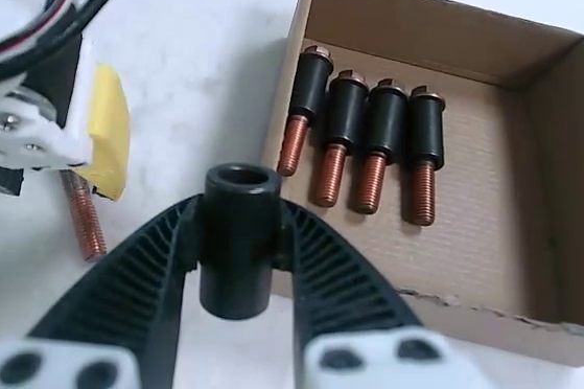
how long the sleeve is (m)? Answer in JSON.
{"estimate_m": 0.04}

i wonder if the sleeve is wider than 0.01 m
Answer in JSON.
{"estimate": true}

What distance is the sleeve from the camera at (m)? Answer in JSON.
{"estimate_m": 0.12}

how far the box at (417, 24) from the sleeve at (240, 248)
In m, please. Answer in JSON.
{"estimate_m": 0.18}

